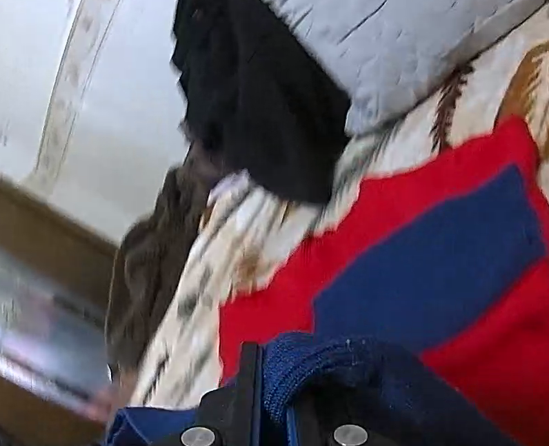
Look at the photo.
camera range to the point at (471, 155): 30.7 cm
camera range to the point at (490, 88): 35.3 cm
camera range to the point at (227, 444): 7.8 cm
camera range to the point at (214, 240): 79.4 cm
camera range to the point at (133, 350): 89.8 cm
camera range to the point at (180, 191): 92.9 cm
